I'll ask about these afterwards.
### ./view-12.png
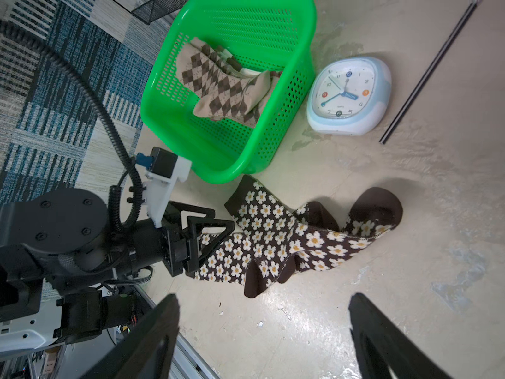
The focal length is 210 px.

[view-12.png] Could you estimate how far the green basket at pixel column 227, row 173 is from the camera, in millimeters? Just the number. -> 283
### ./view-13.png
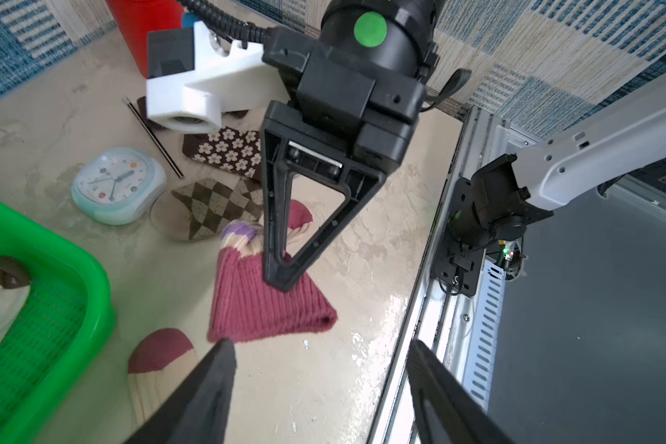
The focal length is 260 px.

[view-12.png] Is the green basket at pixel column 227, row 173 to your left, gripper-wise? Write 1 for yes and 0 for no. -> 1
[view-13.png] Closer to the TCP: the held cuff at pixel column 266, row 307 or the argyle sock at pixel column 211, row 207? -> held cuff
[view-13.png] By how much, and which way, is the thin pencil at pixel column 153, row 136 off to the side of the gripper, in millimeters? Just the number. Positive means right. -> -277
